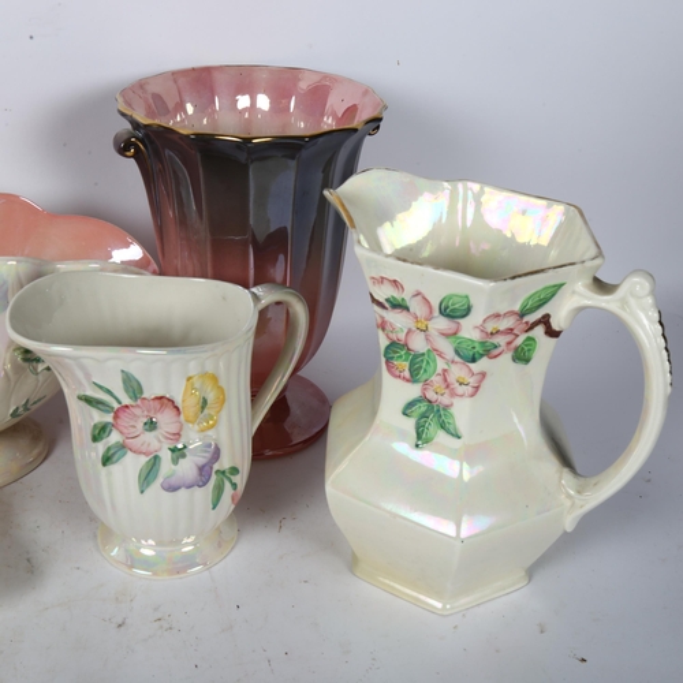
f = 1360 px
Measure the width of the cream lustre jug seen at x=473, y=387 from the image. In millimeters, please. A rough figure will do. ~162 mm
Which object is bigger overall: the pink vase seen at x=254, y=197 or the vase gold rim? The pink vase
Straight-line distance, the vase gold rim seen at x=250, y=138 to the cream lustre jug seen at x=473, y=387 (millimeters)? A rough figure will do. ~178 mm
What's the camera depth reading for the pink vase seen at x=254, y=197 (millimeters)? A rough figure will do. ~748 mm
